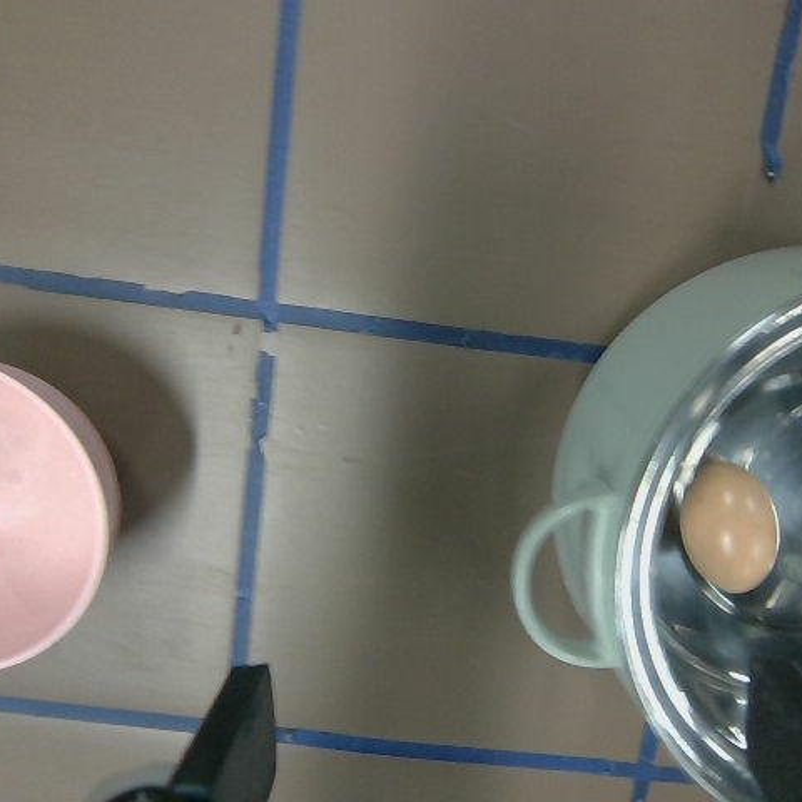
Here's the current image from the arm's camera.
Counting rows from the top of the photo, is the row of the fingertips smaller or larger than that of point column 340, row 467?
larger
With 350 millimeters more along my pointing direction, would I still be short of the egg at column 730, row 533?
no
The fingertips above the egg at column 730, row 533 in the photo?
no
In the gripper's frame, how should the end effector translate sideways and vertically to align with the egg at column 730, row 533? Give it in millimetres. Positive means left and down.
-118, 22
